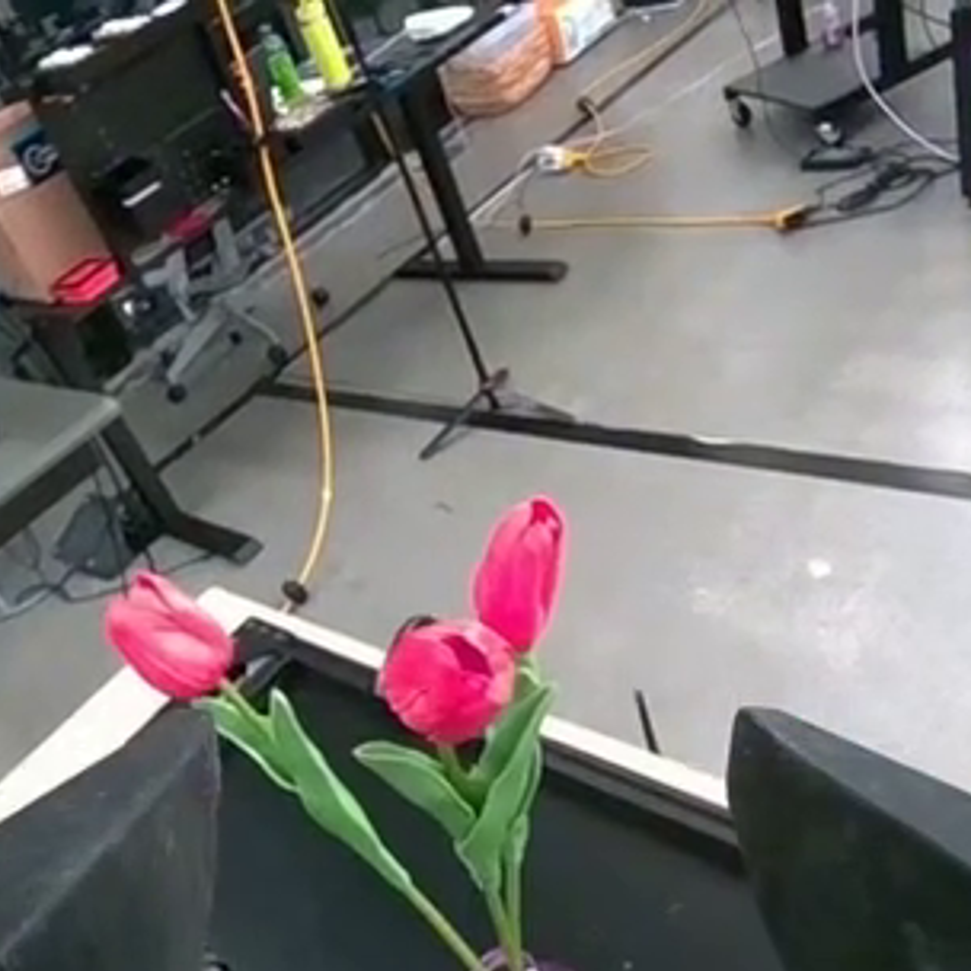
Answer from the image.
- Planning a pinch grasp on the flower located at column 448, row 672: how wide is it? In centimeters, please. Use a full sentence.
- The physical width of the flower located at column 448, row 672 comes out to 3.3 cm.
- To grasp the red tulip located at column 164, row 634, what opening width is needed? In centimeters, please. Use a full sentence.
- The red tulip located at column 164, row 634 is roughly 3.2 cm across.
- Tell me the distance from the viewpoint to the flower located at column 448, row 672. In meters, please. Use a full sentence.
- Relative to the camera, the flower located at column 448, row 672 sits at a depth of 0.278 m.
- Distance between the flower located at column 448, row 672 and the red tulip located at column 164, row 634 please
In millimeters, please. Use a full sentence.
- The direct distance between the flower located at column 448, row 672 and the red tulip located at column 164, row 634 works out to 138 mm.
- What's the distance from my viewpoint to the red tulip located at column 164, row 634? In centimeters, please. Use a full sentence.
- The estimated depth of the red tulip located at column 164, row 634 from the camera is 37.5 cm.
